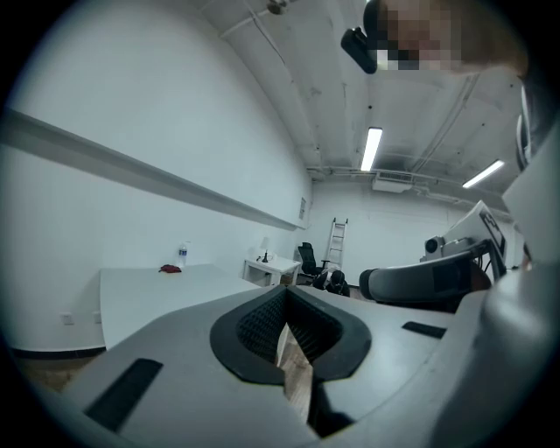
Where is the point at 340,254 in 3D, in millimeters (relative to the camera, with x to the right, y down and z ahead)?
(1487, 774, 3098)

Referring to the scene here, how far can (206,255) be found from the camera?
3.566ft

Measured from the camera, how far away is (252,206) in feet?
4.483

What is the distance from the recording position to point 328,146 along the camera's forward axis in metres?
2.214

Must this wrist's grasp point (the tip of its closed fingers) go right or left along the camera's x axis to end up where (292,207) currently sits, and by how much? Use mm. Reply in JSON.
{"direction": "right", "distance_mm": 201}

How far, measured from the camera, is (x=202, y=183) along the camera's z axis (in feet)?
2.694

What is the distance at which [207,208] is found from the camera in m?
1.034

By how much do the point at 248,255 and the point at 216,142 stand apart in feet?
4.199

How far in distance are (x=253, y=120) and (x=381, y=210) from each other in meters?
3.412

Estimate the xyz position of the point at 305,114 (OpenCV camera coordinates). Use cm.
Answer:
(30.6, -137.7, 136.7)

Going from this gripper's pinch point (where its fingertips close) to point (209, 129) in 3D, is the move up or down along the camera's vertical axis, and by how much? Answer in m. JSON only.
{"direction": "up", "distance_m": 0.729}

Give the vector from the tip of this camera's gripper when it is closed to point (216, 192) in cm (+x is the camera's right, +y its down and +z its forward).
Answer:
(-51.4, -29.2, 84.6)

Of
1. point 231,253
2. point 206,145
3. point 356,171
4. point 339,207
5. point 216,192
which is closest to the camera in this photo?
point 206,145

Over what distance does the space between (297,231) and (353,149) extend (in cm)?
213.6

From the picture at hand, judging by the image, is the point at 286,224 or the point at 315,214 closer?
the point at 286,224

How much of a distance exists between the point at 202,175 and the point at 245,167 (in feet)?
1.551

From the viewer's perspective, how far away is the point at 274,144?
156.7cm

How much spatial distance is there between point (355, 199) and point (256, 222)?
9.059 ft

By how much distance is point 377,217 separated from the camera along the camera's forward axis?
291.9 centimetres

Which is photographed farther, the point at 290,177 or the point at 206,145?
the point at 290,177

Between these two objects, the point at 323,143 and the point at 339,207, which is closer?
the point at 323,143

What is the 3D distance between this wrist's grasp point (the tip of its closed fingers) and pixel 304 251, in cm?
290.9

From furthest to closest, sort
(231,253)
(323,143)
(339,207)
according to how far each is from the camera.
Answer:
(339,207) > (323,143) > (231,253)

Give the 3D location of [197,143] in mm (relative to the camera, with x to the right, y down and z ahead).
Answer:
(-564, -540, 716)

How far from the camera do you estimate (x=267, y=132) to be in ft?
4.545

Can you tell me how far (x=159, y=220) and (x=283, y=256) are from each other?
2.248 m

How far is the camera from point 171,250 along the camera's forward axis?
2.610ft
